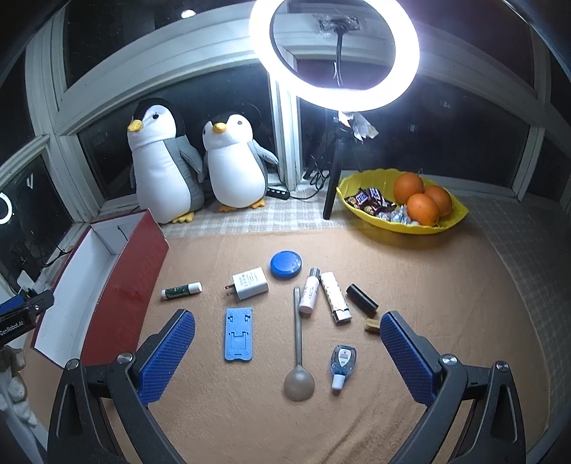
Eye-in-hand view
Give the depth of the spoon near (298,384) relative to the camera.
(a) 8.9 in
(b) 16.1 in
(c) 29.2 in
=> a
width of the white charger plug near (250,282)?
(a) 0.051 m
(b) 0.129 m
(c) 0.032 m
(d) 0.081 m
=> a
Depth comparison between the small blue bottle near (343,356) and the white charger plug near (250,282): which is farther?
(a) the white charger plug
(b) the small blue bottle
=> a
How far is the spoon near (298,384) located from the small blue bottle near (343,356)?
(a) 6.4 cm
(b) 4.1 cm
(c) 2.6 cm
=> a
